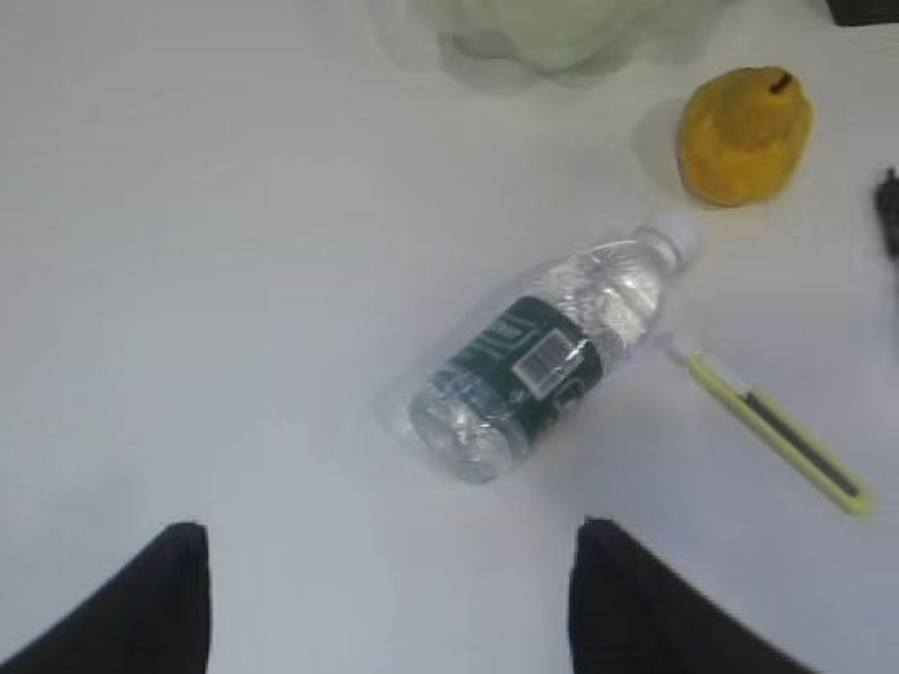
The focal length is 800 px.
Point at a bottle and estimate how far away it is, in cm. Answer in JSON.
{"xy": [492, 400], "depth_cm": 37.6}
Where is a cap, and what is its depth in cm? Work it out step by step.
Pixel: (675, 233)
Edges: (653, 217), (693, 256)
Size in the image = √((693 − 653)² + (256 − 217)²) = 56 px
Real size ≈ 3.0 cm
Distance = focal length × real size / size in the image = 800 × 3.0 / 56 = 42.9 cm
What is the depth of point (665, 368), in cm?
43.9
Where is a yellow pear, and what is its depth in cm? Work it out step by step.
Pixel: (747, 118)
Edges: (745, 69), (745, 204)
Size in the image = 204 − 69 = 135 px
Real size ≈ 7.2 cm
Distance = focal length × real size / size in the image = 800 × 7.2 / 135 = 42.7 cm
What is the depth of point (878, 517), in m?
0.40
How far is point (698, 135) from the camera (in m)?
0.45
